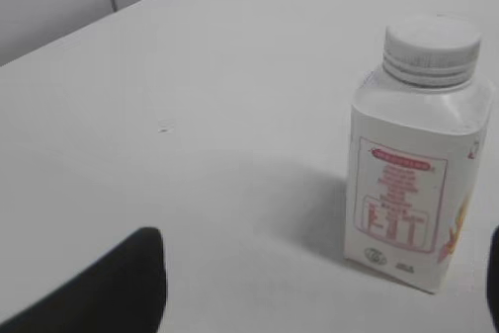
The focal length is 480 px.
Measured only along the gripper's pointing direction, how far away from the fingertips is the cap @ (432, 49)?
about 8.5 centimeters
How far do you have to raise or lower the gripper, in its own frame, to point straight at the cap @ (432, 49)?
up 3.3 centimeters
